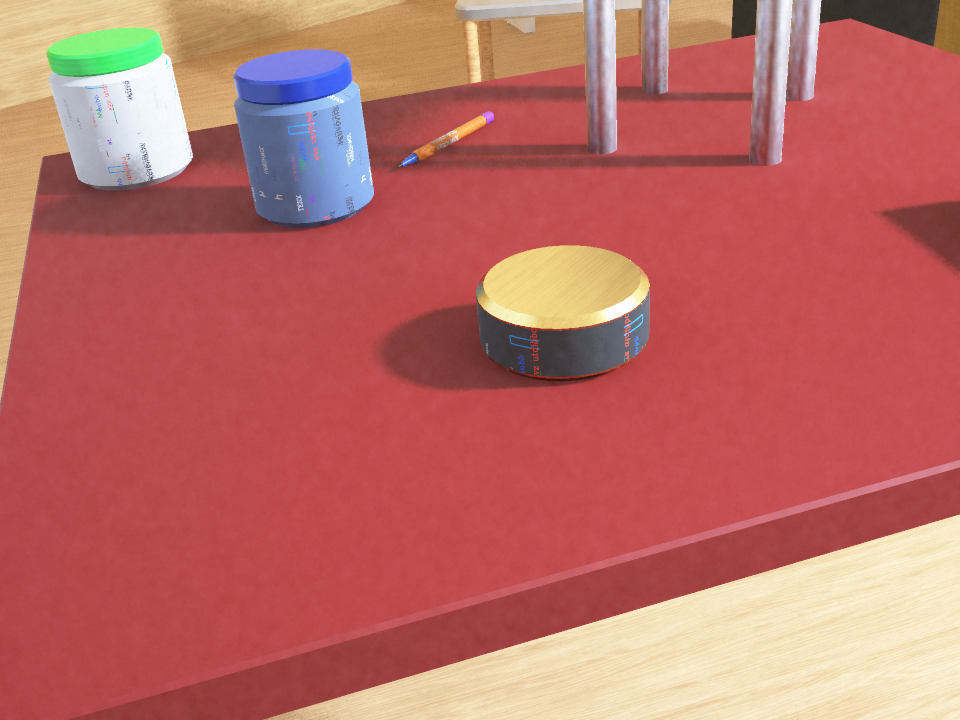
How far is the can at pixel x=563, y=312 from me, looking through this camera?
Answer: 48.3 cm.
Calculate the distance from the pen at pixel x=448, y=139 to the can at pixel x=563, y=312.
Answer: 34.5 cm.
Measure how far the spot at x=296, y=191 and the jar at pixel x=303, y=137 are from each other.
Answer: 3.6 cm.
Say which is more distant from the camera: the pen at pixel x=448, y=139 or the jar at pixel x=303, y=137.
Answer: The pen.
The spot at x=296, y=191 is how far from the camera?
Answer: 66.3 cm.
